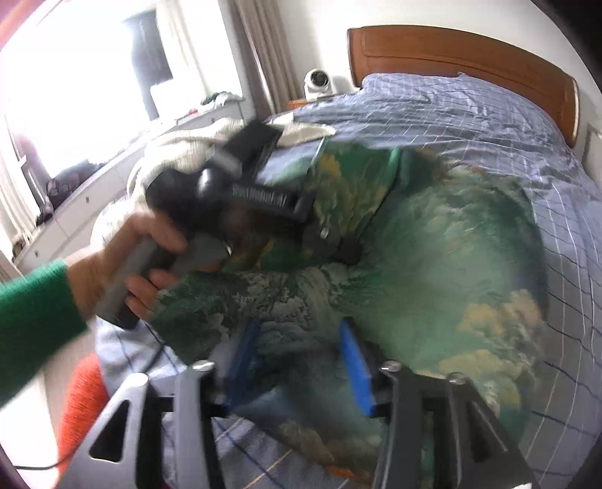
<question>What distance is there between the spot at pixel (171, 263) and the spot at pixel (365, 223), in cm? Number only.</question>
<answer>13.6</answer>
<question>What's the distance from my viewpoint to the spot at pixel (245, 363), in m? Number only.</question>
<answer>0.086</answer>
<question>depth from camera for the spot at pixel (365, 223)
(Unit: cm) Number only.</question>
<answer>15.9</answer>
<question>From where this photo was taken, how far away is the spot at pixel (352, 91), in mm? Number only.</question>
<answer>1522</answer>
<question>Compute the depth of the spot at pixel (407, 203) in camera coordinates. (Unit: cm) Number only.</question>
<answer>15.6</answer>
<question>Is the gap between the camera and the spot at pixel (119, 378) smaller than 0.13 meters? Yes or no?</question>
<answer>no</answer>
